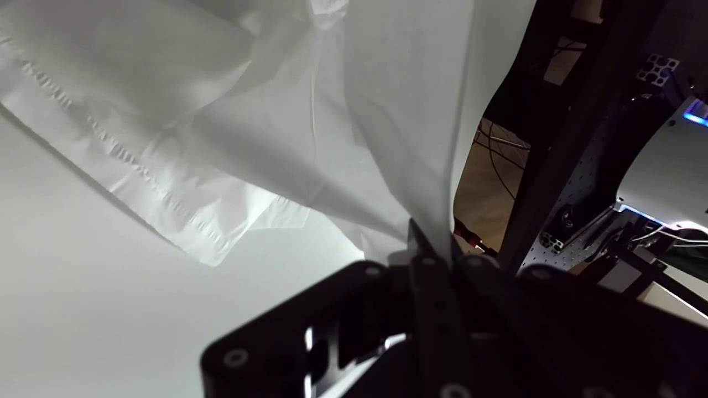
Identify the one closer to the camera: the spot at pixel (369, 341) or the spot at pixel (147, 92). The spot at pixel (369, 341) is closer.
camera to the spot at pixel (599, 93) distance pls Somewhere near 49.1 centimetres.
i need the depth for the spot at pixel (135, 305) 32.7 centimetres, roughly.
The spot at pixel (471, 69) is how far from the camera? Roughly 42.9 centimetres from the viewpoint.
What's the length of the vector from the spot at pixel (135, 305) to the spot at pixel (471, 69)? That's roughly 38.7 centimetres.
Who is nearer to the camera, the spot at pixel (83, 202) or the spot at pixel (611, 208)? It's the spot at pixel (83, 202).
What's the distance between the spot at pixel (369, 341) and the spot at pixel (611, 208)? Around 66.8 centimetres, point to point.
